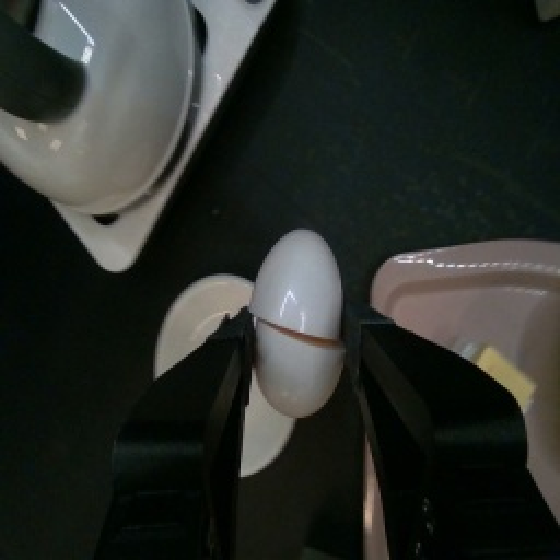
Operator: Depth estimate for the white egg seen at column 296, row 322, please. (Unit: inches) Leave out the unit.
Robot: 4.8
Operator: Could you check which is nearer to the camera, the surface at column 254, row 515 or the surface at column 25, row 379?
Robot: surface at column 254, row 515
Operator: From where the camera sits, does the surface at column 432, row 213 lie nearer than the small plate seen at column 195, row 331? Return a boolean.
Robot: true
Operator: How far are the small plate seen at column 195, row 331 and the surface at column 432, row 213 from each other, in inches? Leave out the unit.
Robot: 5.9
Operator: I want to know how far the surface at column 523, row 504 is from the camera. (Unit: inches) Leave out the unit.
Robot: 2.6
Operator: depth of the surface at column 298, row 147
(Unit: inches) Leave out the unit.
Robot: 8.2
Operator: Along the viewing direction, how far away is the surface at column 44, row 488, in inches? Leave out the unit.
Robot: 10.2
